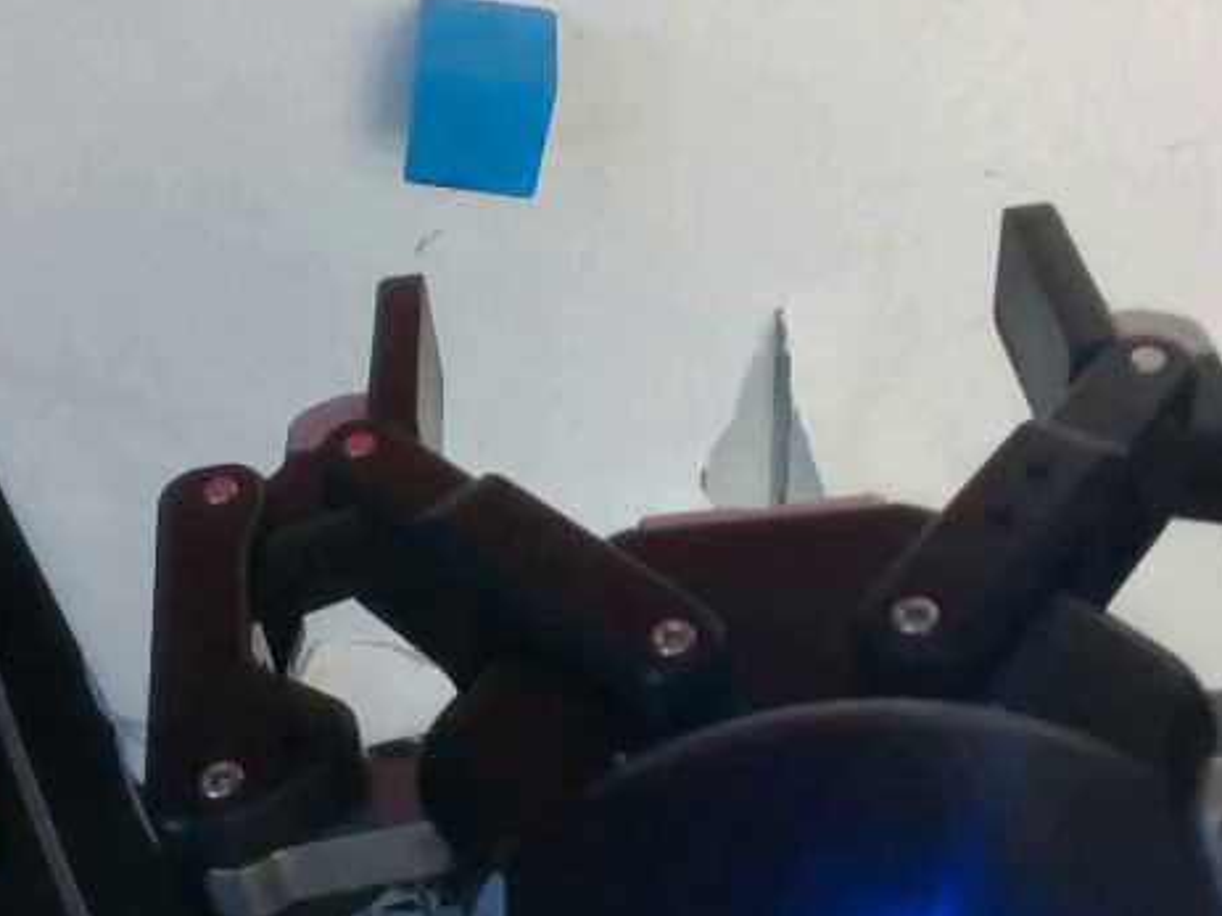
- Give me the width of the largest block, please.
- 50mm
